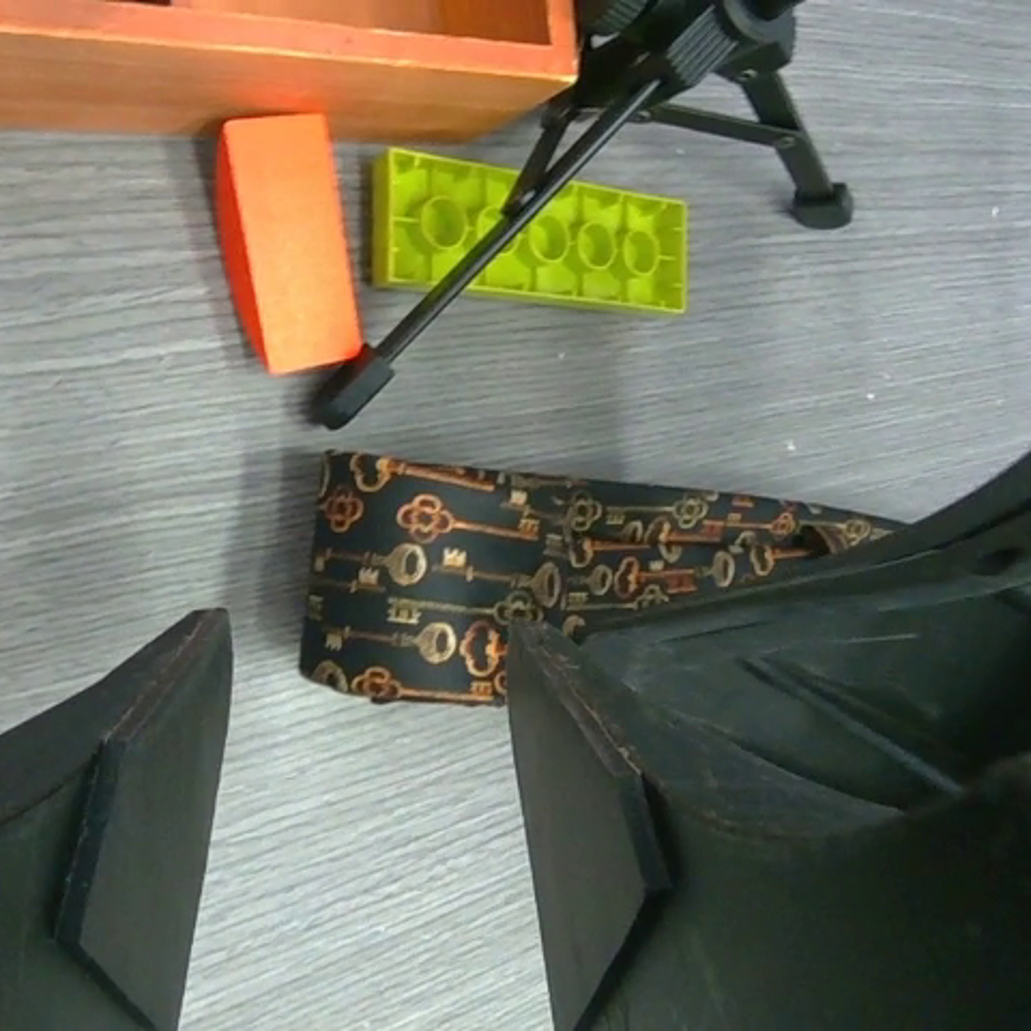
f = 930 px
The orange block @ column 276, row 162 has a width of 1.1 inches.
The overall length of the orange block @ column 276, row 162 works out to 2.1 inches.
The lime Lego plate @ column 598, row 252 and the orange block @ column 276, row 162 differ in depth, and the closer of them is the orange block.
